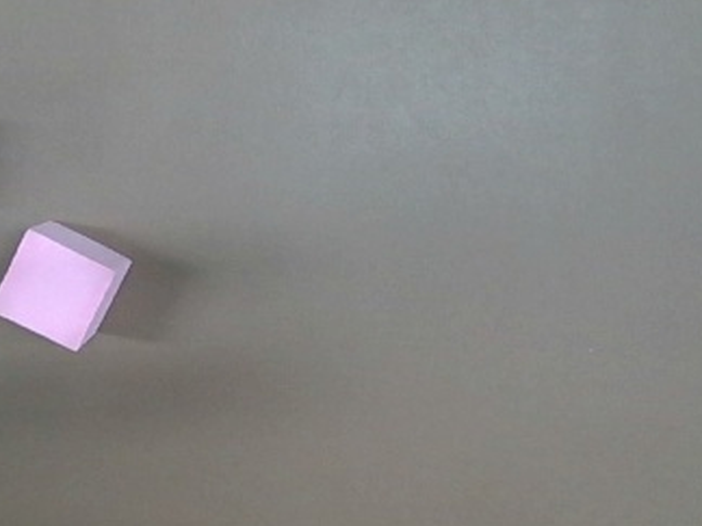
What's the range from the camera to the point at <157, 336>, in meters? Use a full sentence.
From the viewpoint of this photo, the point at <157, 336> is 0.592 m away.
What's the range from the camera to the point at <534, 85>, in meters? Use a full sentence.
From the viewpoint of this photo, the point at <534, 85> is 0.581 m away.
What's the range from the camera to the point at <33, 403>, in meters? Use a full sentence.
From the viewpoint of this photo, the point at <33, 403> is 0.593 m away.
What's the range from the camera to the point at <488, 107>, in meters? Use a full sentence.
From the viewpoint of this photo, the point at <488, 107> is 0.581 m away.
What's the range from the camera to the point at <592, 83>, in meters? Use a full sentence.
From the viewpoint of this photo, the point at <592, 83> is 0.584 m away.
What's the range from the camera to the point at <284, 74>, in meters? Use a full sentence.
From the viewpoint of this photo, the point at <284, 74> is 0.569 m away.
